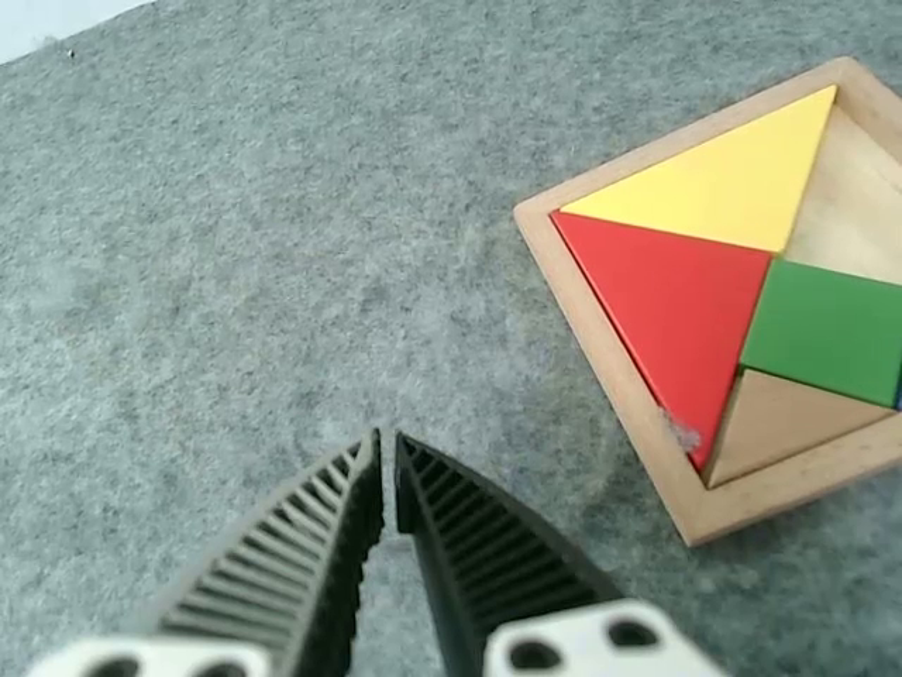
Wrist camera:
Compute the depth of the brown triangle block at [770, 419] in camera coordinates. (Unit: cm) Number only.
16.1
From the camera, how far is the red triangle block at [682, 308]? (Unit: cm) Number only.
18.1
